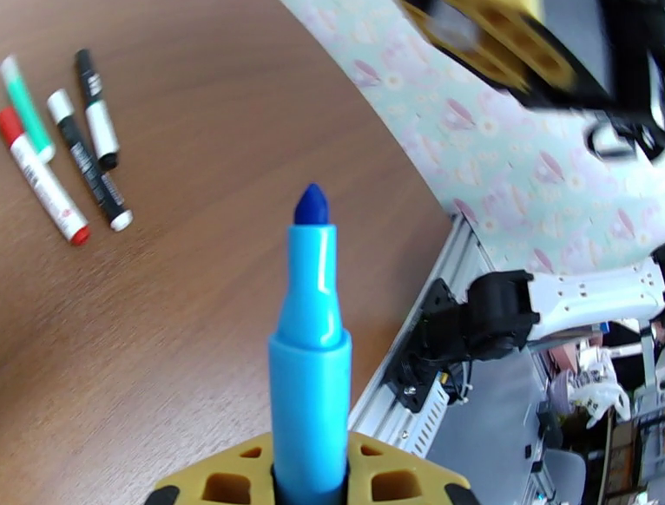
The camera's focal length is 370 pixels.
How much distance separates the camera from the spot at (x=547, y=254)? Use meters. 0.629 meters, roughly.
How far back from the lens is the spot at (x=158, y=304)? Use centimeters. 24.6 centimeters, roughly.
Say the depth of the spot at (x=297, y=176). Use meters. The depth is 0.395 meters.
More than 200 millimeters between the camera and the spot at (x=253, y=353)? yes
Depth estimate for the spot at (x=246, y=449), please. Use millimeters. Looks like 75 millimeters.
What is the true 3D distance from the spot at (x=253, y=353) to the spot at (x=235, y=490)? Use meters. 0.229 meters or so.
